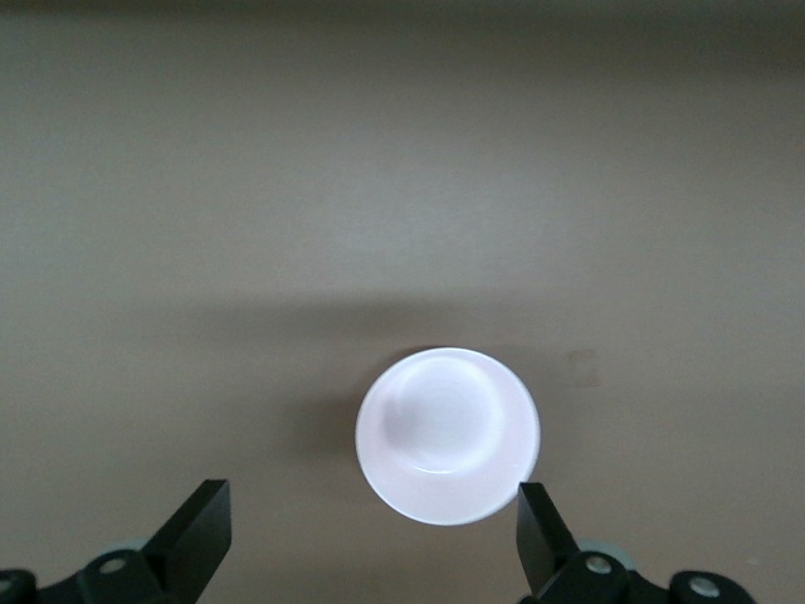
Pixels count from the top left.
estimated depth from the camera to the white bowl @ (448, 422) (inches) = 14.0
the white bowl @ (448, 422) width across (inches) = 5.0
